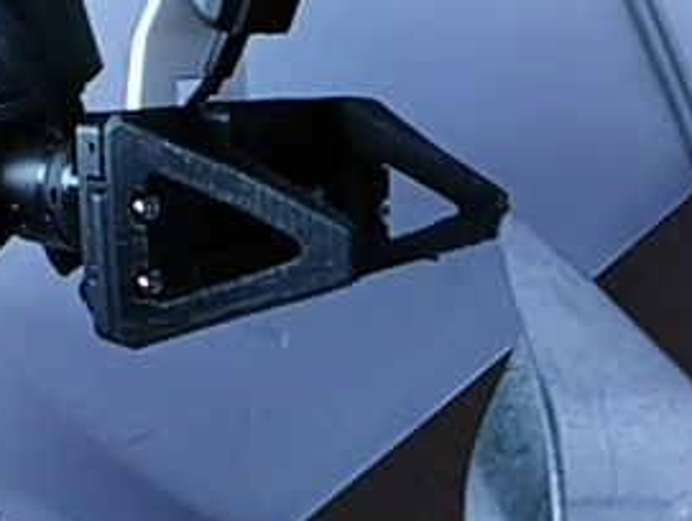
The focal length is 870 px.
| point <624, 399> camera distance (centimeters) | 10.9 |
| point <231, 481>-point <197, 312> closer to camera | point <197, 312> |
| straight-line distance point <197, 312> to point <231, 481> (centimeters) | 62.7 |
